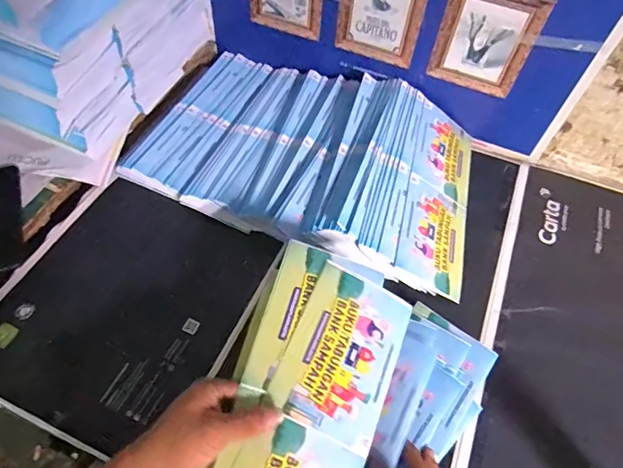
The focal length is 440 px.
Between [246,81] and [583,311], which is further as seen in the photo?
[246,81]

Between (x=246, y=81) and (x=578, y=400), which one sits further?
(x=246, y=81)

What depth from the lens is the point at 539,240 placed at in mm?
620

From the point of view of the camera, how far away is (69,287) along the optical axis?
564mm

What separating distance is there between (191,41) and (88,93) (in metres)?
0.233

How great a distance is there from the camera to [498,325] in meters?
0.553

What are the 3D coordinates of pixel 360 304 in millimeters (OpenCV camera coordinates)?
(50, 72, 451)

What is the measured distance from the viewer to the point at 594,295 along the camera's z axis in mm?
581

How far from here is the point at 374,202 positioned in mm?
564

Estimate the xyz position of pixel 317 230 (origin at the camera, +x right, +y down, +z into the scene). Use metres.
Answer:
(0.008, -0.004, 0.543)

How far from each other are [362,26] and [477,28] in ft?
0.539

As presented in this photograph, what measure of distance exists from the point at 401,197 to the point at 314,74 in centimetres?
29.4

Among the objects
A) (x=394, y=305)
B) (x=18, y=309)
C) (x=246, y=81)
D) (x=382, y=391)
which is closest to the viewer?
(x=382, y=391)

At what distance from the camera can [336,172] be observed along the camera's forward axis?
599mm

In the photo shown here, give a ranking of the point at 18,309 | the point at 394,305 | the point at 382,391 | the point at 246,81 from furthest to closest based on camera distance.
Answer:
the point at 246,81, the point at 18,309, the point at 394,305, the point at 382,391

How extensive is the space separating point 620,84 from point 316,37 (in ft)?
1.410

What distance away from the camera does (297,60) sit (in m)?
0.752

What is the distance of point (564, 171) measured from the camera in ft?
2.328

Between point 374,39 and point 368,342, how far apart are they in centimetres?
46.2

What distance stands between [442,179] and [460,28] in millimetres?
206

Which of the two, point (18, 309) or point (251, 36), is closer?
point (18, 309)

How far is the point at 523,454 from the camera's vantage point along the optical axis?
0.478 meters

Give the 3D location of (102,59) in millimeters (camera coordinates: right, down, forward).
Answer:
(-264, -221, 561)
